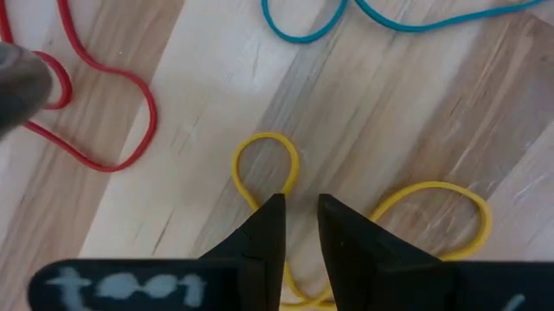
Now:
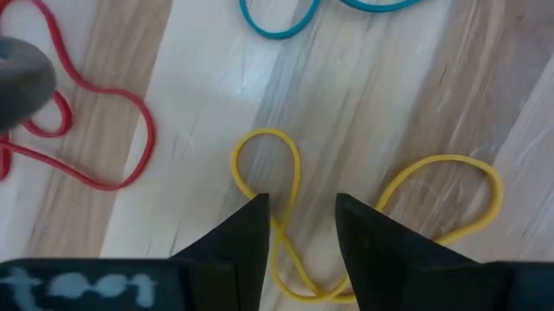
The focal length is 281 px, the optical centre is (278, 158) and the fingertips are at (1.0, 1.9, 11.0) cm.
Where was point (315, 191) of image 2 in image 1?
[310, 201]
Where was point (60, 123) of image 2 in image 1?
[59, 96]
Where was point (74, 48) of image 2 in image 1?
[81, 21]
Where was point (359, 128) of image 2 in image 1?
[364, 144]
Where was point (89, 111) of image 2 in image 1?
[91, 87]
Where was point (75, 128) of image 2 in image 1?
[74, 103]
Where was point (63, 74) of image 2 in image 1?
[68, 47]
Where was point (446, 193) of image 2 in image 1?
[438, 220]
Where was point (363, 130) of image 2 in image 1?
[367, 147]
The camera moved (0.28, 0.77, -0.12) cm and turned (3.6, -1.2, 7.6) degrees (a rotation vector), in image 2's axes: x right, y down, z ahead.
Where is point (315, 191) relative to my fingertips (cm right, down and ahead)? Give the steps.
Match in image 1: (310, 201)
Lens distortion: small
Corrected for the turn = (310, 201) rotated by (-3.6, 1.2, -7.6) degrees = (323, 214)
Parallax in y = 214 - 191 = 23 px
Pixels from centre = 214 - 158 = 56 px
Depth = (focal length · move down - pixels from centre · move ahead) / parallax = (281 · 0.77 - 56 · (-0.12)) / 23 = (216.37 - (-6.72)) / 23 = 223.09 / 23 = 9.7 cm
Right of the camera = (x - centre x) · depth / focal length = (315 - 278) · 9.7 / 281 = 1.3 cm
Down from the camera = (y - centre y) · depth / focal length = (191 - 158) · 9.7 / 281 = 1.1 cm
Offset = (right, down, depth) - fingertips = (1.3, 1.1, 9.7) - (1.0, 1.9, 11.0) = (0.3, -0.8, -1.3) cm
Between the fingers? maybe
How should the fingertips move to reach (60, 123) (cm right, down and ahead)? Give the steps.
Match in image 1: (59, 96)
Lens distortion: small
Corrected for the turn = (59, 96) rotated by (-3.6, 1.2, -7.6) degrees = (65, 143)
Parallax in y = 143 - 123 = 20 px
Pixels from centre = 143 - 158 = -15 px
Depth = (focal length · move down - pixels from centre · move ahead) / parallax = (281 · 0.77 - (-15) · (-0.12)) / 20 = (216.37 - 1.8) / 20 = 214.57 / 20 = 10.7 cm
Right of the camera = (x - centre x) · depth / focal length = (60 - 278) · 10.7 / 281 = -8.3 cm
Down from the camera = (y - centre y) · depth / focal length = (123 - 158) · 10.7 / 281 = -1.3 cm
Offset = (right, down, depth) - fingertips = (-8.3, -1.3, 10.7) - (1.0, 1.9, 11.0) = (-9.3, -3.2, -0.3) cm
Between the fingers? no
